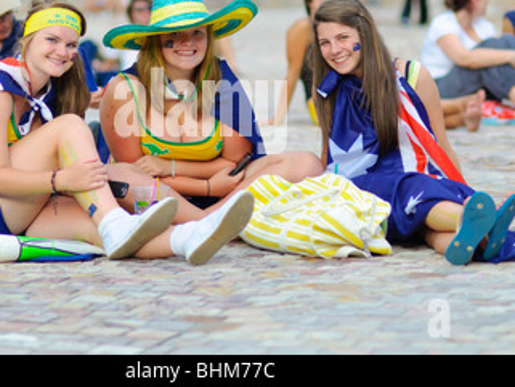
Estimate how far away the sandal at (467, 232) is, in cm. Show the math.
Edge pixels: (487, 193), (457, 265)
Physical size ≈ 30.3 cm
Size in pixels = √((487 - 457)² + (265 - 193)²) = 78 px
Focal length ≈ 1220 px
Depth = focal length × physical size / size in pixels = 1220 × 30.3 / 78 = 473.9 cm
